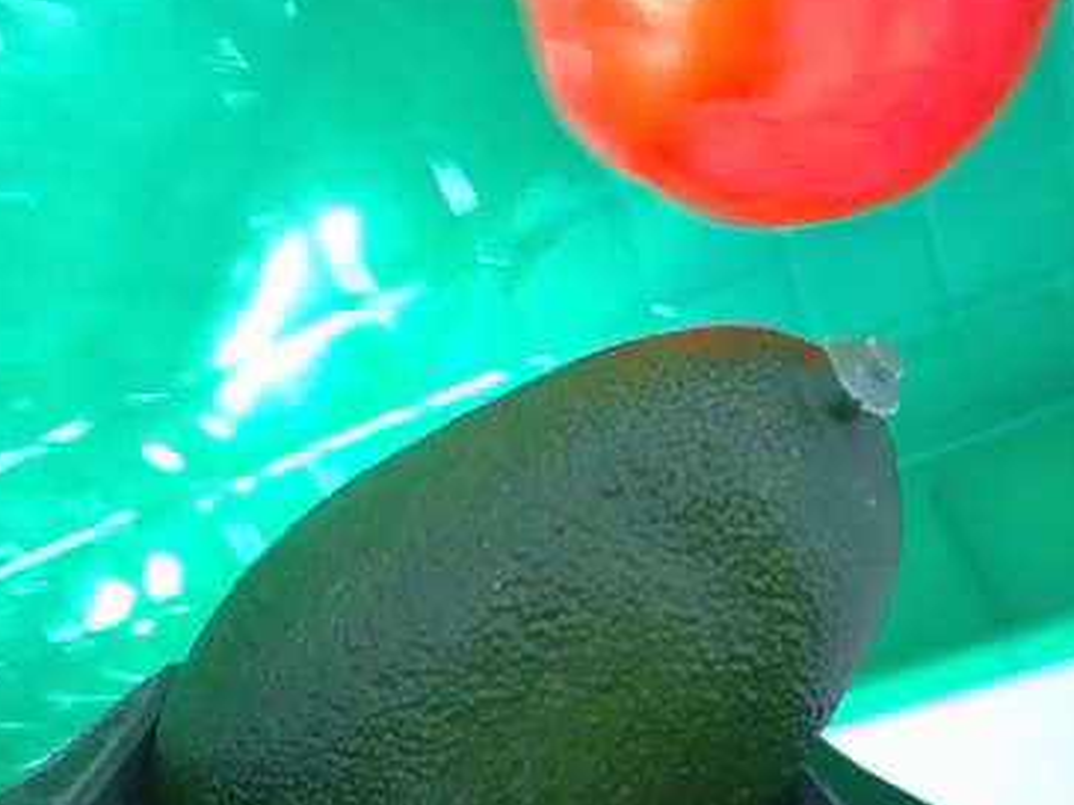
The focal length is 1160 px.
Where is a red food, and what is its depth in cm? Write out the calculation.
Position in the image: (779, 28)
Edge pixels: (531, 31), (1042, 31)
Apparent span = 1042 - 531 = 511 px
True span: about 7.4 cm
Distance = focal length * true span / apparent span = 1160 * 7.4 / 511 = 16.8 cm
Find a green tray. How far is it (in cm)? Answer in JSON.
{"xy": [140, 190], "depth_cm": 23.6}
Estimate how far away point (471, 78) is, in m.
0.22
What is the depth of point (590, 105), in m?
0.18
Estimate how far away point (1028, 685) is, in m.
0.32
